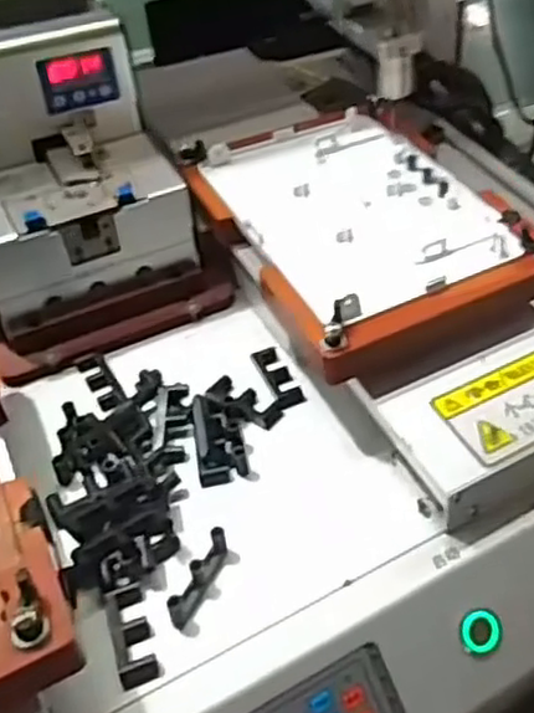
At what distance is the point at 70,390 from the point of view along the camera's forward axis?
48.1 centimetres

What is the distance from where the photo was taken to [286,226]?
46.9 centimetres

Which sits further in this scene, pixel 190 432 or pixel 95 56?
pixel 95 56

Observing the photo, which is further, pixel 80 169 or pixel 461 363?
pixel 80 169

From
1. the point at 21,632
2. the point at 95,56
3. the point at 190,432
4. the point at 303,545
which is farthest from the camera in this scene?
the point at 95,56

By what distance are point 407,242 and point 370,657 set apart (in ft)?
0.728

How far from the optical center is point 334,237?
18.19 inches

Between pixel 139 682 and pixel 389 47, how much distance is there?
1.220ft

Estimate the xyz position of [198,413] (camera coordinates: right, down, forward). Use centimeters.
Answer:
(-3.5, 2.9, 44.9)

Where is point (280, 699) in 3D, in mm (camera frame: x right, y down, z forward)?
(8, 143, 353)

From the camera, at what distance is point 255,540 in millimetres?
403

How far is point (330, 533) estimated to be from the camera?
0.405m

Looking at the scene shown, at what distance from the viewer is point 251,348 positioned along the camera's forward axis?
1.629 feet

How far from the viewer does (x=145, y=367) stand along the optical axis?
49.2cm

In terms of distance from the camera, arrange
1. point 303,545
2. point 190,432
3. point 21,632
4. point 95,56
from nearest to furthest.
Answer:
1. point 21,632
2. point 303,545
3. point 190,432
4. point 95,56

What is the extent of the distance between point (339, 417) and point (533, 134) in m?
0.607

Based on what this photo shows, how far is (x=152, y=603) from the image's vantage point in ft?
1.259

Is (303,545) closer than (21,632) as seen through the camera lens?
No

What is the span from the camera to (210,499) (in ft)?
1.379

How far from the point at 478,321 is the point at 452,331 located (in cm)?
1.8

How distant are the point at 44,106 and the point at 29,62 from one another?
0.028 metres

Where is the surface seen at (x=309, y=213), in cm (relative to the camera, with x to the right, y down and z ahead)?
(2.7, -8.7, 47.9)

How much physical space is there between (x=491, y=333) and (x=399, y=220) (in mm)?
90
